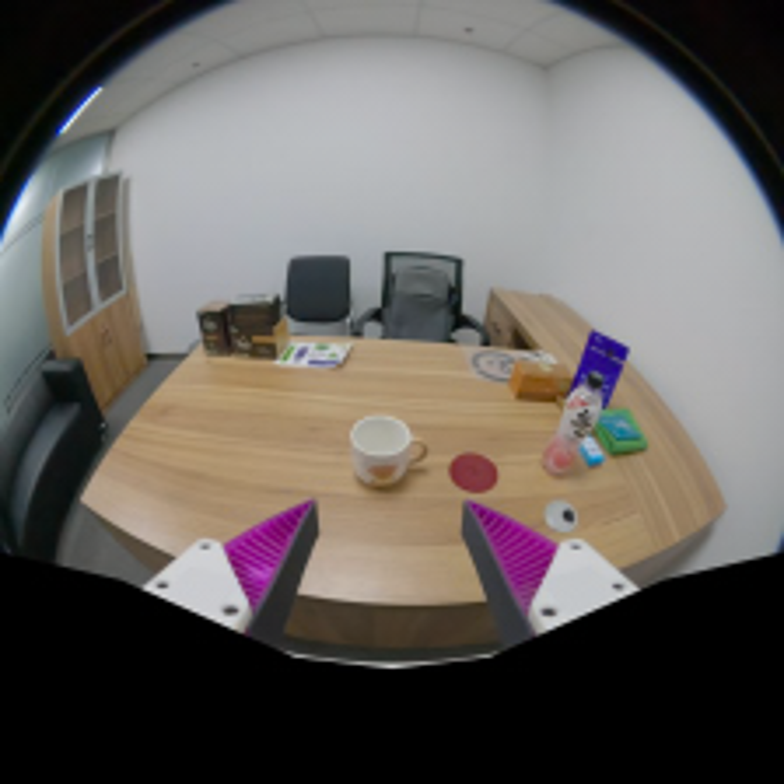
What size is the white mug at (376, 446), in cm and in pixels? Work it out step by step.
Real size ~ 11.1 cm
Endpoints: (355, 425), (404, 474)
Size in the image = sqrt((404 - 355)**2 + (474 - 425)**2) = 69 px
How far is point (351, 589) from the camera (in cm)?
33.9
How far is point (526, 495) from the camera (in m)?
0.477
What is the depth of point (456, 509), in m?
0.457
